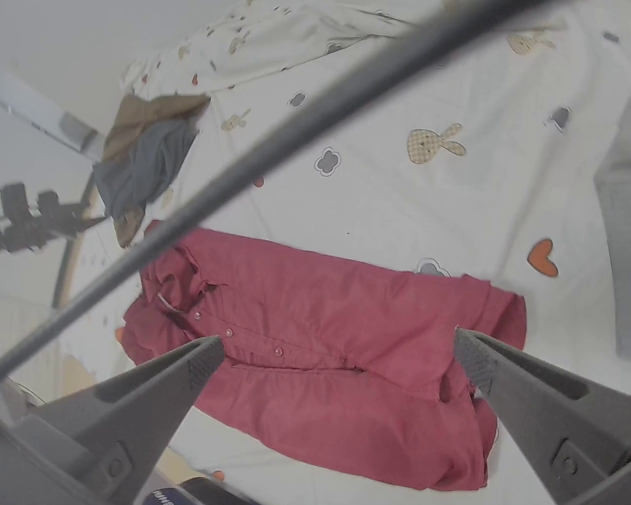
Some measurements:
How far back is the surface at (x=226, y=283) relative to the surface at (x=518, y=146), as seen by the camera? 15.3 cm
What distance separates the surface at (x=421, y=258) from the camera? 28.4 cm
What's the depth to the surface at (x=496, y=427)? 17.9 cm
Out of the surface at (x=410, y=184) and the surface at (x=205, y=234), which one is the farther away? the surface at (x=205, y=234)
